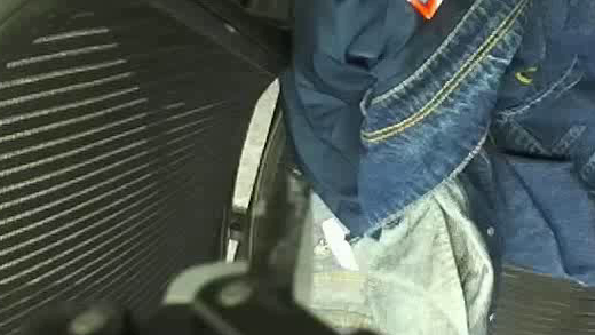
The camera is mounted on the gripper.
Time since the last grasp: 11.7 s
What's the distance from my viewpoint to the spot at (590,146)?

30.5 inches.

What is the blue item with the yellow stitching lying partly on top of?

A pale, faded garment

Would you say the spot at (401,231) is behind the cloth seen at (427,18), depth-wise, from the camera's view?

Yes.

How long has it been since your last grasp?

It has been 11.7 seconds since my last grasp.

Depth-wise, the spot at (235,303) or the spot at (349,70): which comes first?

The spot at (235,303).

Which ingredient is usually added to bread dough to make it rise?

Yeast

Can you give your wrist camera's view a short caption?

Clothes piled beside a dark ribbed surface

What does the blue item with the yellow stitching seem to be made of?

It seems to be made of denim.

